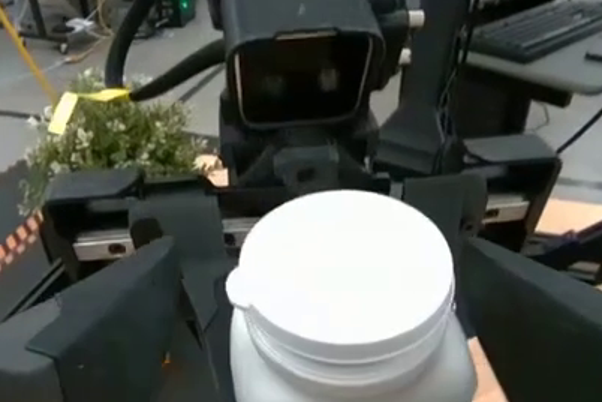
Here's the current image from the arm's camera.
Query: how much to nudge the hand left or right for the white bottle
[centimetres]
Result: right 0.3cm
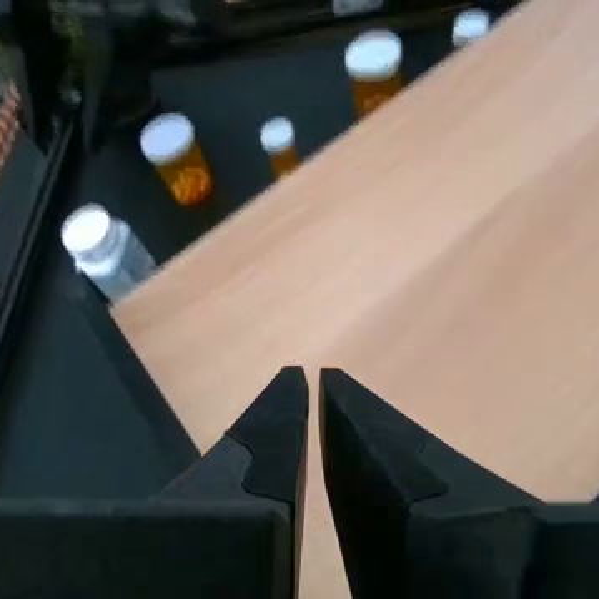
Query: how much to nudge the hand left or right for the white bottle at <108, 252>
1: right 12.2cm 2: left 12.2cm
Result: 2
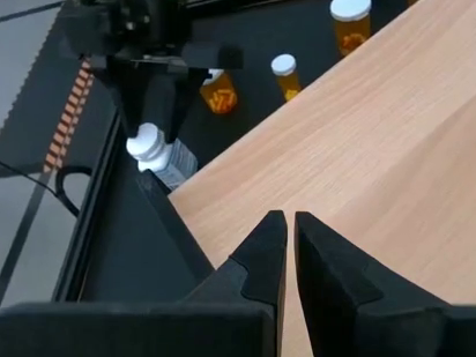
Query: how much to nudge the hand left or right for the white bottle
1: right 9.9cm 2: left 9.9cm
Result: 2
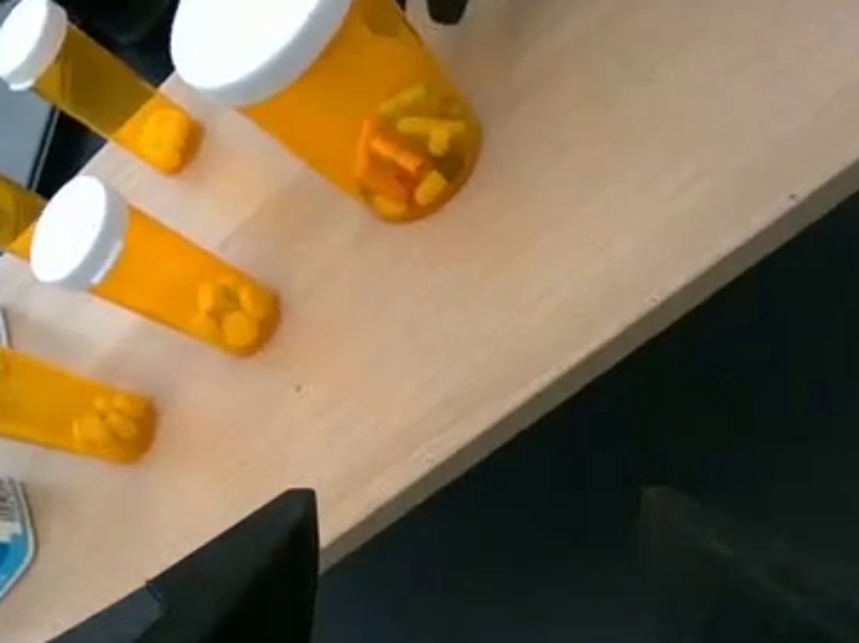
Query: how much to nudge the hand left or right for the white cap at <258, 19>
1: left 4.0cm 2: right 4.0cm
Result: 1
